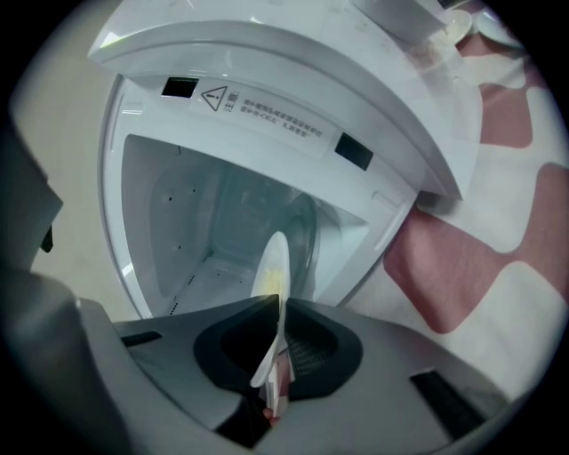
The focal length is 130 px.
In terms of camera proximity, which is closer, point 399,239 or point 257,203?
point 399,239

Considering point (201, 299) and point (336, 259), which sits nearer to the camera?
point (336, 259)

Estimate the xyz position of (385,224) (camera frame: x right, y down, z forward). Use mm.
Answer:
(69, -3, 76)

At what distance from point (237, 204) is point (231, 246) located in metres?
0.133

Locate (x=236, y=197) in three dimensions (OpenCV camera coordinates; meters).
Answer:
(-0.113, -0.079, 0.320)

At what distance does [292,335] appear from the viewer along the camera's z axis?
0.288 ft

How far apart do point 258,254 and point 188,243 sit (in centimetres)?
19.8

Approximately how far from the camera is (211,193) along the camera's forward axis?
0.268 meters

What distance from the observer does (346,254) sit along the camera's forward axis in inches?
3.80

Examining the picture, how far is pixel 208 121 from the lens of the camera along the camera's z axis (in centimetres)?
4.9

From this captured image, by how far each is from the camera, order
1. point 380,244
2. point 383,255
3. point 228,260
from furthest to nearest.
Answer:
point 228,260
point 383,255
point 380,244

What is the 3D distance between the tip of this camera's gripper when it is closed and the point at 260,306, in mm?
25

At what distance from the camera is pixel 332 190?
65mm

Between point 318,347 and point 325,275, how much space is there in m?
0.062

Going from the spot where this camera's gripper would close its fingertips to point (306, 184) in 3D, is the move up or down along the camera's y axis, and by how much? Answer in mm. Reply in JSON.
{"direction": "up", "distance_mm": 75}

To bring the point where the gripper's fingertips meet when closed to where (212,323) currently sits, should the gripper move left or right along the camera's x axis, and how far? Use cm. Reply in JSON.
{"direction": "left", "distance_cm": 2.9}

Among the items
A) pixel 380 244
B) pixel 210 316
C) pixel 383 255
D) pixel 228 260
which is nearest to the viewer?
pixel 210 316

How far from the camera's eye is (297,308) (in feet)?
0.276

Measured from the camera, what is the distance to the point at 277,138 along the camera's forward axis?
0.054m

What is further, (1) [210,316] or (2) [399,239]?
(2) [399,239]

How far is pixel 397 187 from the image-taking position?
6.4 centimetres

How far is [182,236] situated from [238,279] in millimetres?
194

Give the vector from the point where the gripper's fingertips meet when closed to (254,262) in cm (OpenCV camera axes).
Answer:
(-7.8, 5.0, 29.6)

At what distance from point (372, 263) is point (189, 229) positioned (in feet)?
1.017

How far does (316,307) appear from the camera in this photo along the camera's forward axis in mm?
82

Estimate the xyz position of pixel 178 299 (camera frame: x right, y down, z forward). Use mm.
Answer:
(-211, 142, 213)

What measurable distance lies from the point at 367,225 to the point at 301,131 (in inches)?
2.67
